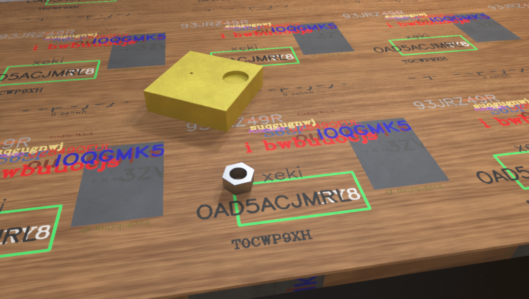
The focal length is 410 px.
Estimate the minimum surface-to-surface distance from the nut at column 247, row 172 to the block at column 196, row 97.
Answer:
9.8 cm
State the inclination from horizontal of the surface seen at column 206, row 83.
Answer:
0°
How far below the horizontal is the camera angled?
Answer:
40°
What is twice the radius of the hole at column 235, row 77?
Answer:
4.5 cm
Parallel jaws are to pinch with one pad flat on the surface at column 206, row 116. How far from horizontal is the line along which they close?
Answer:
0°
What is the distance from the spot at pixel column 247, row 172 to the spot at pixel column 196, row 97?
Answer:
17.5 cm
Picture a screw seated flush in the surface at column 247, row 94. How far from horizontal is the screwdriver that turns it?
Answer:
0°
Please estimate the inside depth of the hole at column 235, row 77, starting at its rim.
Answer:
0.8 cm
